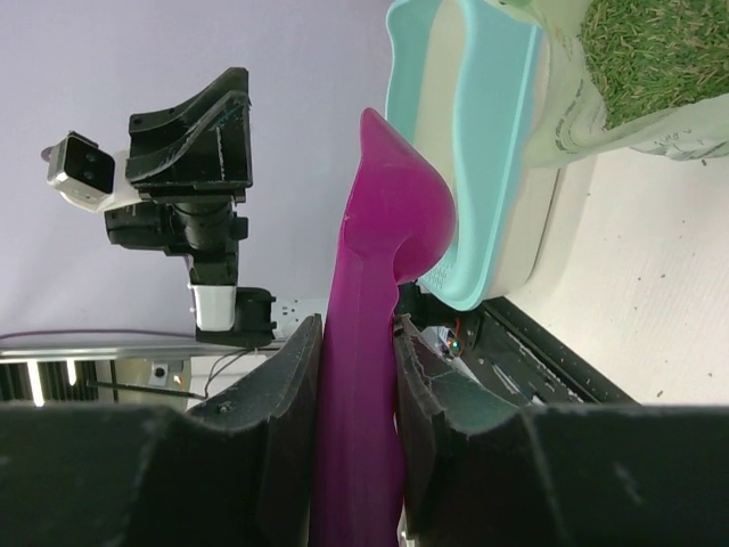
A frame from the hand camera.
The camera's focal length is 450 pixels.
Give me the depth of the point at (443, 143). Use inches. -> roughly 32.0in
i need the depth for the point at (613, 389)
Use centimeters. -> roughly 48.4cm
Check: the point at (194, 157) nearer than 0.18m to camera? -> no
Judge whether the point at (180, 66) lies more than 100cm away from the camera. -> no
